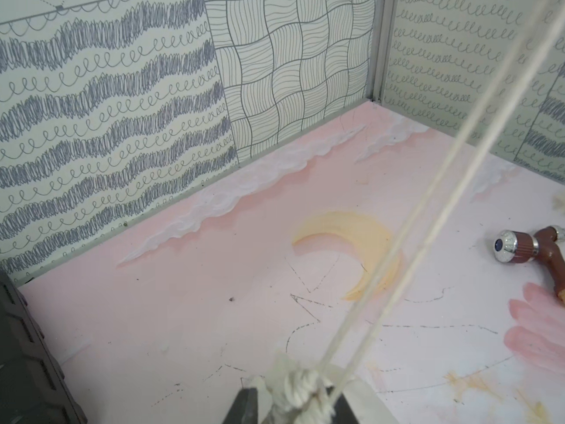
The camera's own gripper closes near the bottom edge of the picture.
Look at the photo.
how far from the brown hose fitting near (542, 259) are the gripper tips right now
About 0.421 m.

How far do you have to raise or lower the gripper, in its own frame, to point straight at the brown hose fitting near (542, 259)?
Down by 0.101 m.

